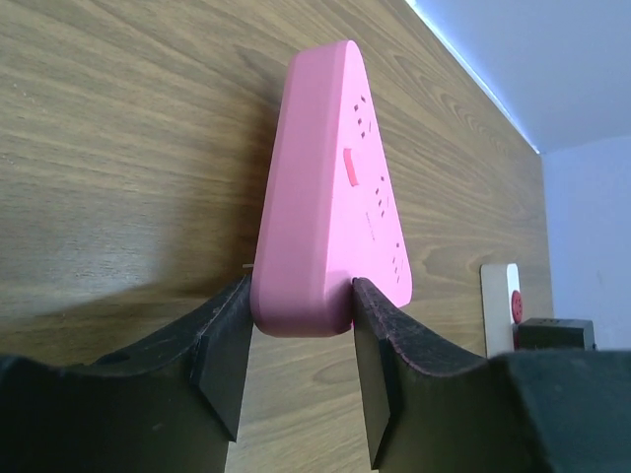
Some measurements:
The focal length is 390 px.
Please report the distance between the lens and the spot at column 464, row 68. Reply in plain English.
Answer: The distance between the lens and the spot at column 464, row 68 is 457mm.
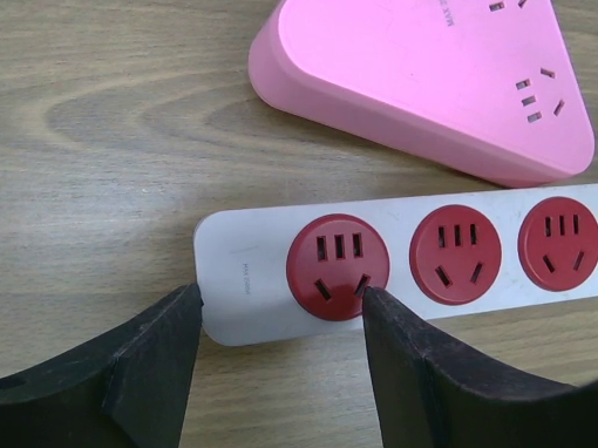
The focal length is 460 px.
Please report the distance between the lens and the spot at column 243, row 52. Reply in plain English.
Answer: The distance between the lens and the spot at column 243, row 52 is 181mm.
